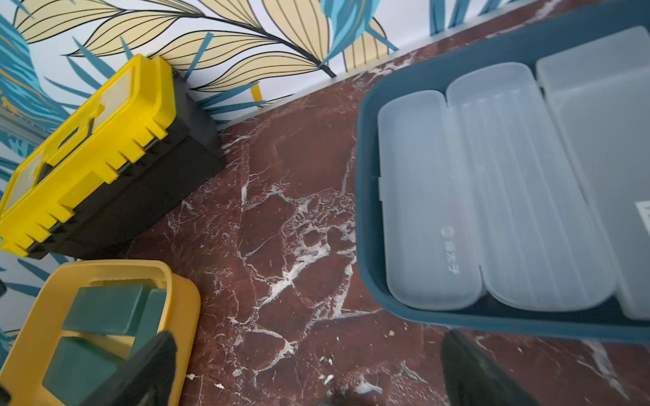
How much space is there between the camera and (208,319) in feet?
1.277

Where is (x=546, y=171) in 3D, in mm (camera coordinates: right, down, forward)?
(179, -25, 242)

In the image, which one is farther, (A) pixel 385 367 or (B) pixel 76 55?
(B) pixel 76 55

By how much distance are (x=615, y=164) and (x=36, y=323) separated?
0.782 m

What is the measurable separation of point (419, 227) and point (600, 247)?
0.118 meters

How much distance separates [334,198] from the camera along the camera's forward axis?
15.01 inches

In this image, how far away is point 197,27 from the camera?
0.424 metres

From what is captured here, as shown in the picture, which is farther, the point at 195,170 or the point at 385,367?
the point at 195,170

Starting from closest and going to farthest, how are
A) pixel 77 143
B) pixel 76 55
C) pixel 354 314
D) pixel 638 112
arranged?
pixel 638 112, pixel 354 314, pixel 77 143, pixel 76 55

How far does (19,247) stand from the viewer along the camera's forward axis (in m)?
0.420

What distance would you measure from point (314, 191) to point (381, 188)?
0.407 ft

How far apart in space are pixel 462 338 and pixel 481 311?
6.60 inches

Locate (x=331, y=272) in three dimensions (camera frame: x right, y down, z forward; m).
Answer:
(0.006, 0.076, 0.343)

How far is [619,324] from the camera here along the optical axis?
0.202 meters

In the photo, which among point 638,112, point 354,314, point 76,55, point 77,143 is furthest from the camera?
point 76,55

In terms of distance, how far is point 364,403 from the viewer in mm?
279

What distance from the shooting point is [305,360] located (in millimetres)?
316

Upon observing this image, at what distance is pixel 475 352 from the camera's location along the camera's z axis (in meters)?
0.085

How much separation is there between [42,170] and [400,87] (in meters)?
0.552

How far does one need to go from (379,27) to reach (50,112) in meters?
0.700

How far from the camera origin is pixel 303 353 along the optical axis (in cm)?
31.9

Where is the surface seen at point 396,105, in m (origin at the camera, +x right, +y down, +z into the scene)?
(0.083, -0.108, 0.334)
